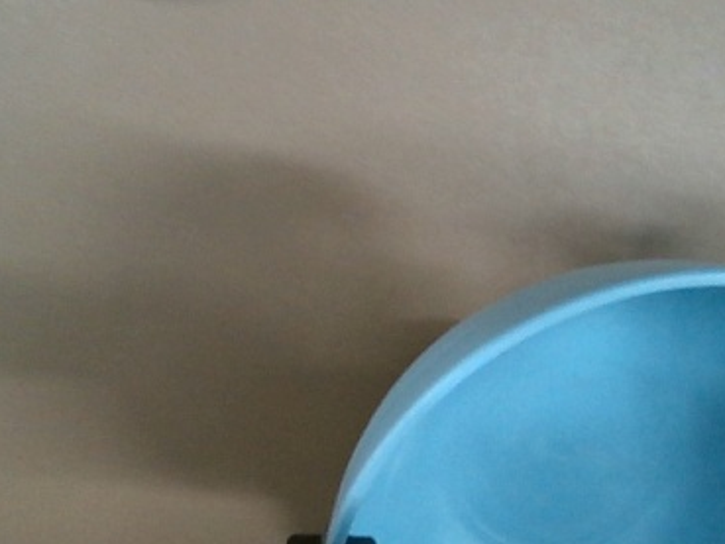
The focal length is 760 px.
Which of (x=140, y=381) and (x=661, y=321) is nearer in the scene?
(x=661, y=321)

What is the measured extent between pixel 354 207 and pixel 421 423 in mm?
125

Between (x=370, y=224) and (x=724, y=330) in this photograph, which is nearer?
(x=724, y=330)

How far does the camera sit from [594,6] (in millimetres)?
284

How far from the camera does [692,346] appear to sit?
17.8cm

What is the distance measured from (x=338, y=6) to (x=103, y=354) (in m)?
0.154

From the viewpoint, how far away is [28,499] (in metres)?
0.300

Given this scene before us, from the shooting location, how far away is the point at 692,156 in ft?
1.002

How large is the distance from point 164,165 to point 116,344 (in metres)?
0.070

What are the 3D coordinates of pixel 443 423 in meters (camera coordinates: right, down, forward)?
(0.020, 0.037, 0.185)

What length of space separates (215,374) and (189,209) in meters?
0.065

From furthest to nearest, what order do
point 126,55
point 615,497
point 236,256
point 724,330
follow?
point 236,256 > point 126,55 > point 615,497 > point 724,330

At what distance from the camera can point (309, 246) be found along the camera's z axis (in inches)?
11.45

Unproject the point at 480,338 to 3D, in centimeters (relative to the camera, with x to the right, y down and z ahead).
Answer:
(2.1, 1.2, 13.8)

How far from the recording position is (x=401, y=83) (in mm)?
280

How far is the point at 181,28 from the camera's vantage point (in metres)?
0.264

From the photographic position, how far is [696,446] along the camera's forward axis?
7.49 inches

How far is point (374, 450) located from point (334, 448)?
0.183 m

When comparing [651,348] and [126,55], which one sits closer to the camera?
[651,348]

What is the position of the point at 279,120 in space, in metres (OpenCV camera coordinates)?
(-0.029, -0.054, 0.277)

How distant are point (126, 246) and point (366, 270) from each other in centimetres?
8.9

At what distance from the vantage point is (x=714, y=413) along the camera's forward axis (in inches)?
7.30

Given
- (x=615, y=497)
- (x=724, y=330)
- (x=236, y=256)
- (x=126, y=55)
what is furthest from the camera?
(x=236, y=256)
